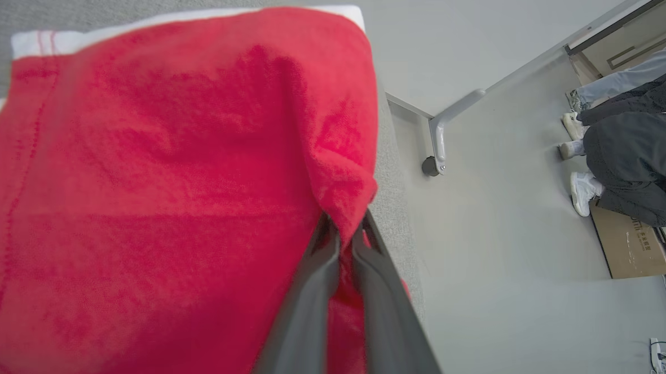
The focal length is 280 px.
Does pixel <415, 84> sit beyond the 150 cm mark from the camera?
no
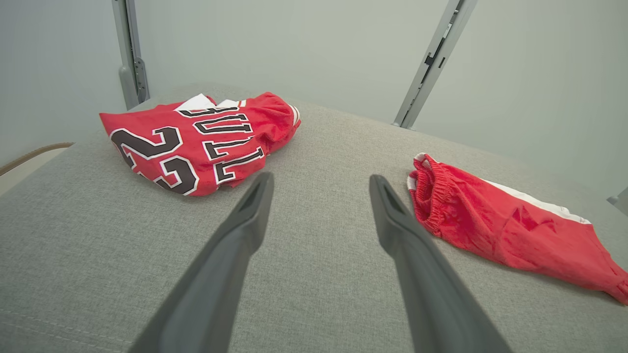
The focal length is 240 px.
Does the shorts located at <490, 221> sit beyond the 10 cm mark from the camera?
yes
